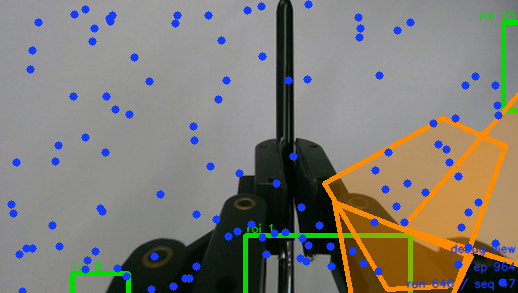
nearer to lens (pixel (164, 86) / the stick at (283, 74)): the stick at (283, 74)
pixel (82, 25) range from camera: 0.214 m
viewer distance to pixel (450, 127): 0.189 m
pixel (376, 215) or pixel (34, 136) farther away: pixel (34, 136)
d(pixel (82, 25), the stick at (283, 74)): 0.207 m
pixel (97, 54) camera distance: 0.205 m
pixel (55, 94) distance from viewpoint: 0.193 m
